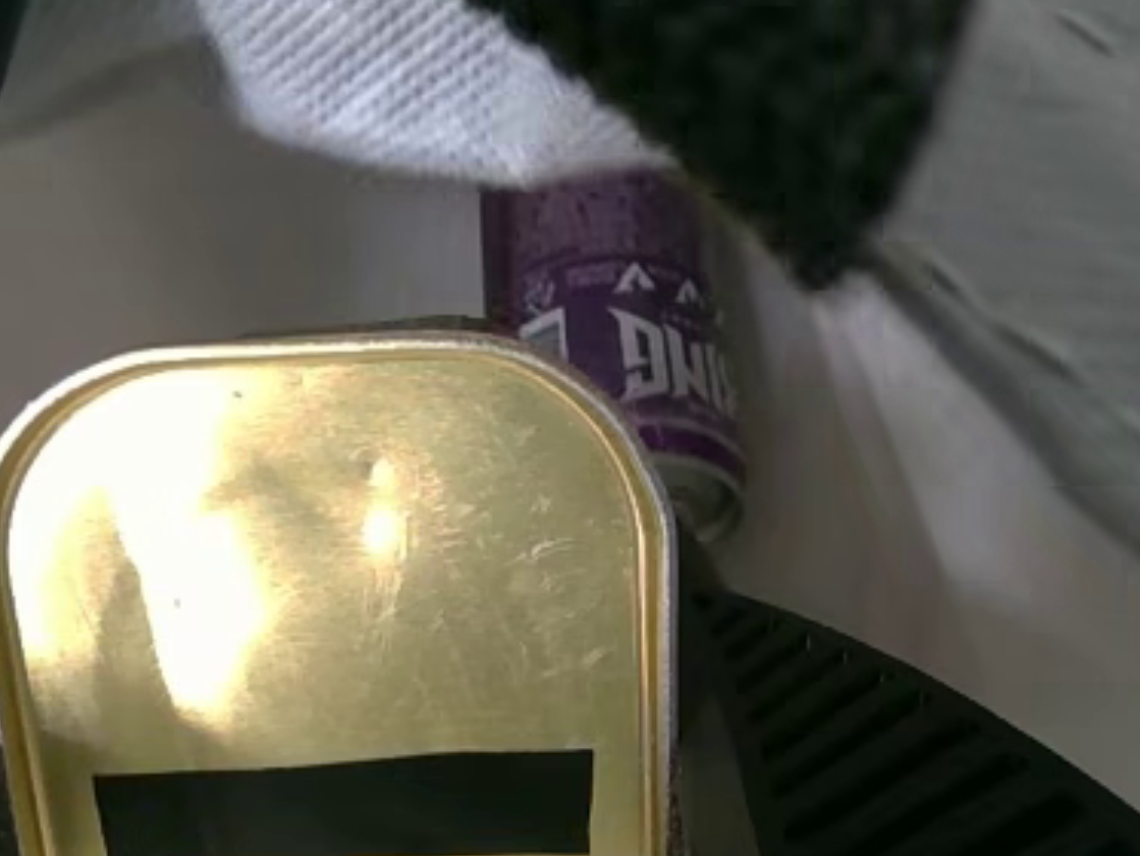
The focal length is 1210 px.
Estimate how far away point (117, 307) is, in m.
0.350
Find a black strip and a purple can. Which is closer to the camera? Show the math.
Black strip: at (343, 814), depth ~ 9.7 cm
Purple can: at (621, 337), depth ~ 25.3 cm
Depths: 9.7 < 25.3
Answer: black strip
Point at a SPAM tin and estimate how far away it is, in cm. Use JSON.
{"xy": [337, 628], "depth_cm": 9.4}
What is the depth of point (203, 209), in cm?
36.2
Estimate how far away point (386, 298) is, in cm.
33.5
